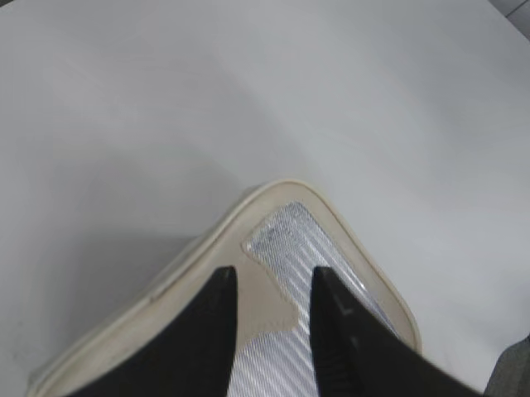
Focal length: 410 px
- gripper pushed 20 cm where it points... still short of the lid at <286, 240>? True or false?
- false
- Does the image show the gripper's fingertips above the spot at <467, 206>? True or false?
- false
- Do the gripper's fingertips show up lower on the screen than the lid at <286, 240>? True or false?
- true
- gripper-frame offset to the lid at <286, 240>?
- right: 0.8 cm, down: 3.4 cm, forward: 10.2 cm
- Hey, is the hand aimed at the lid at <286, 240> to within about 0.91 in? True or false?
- false
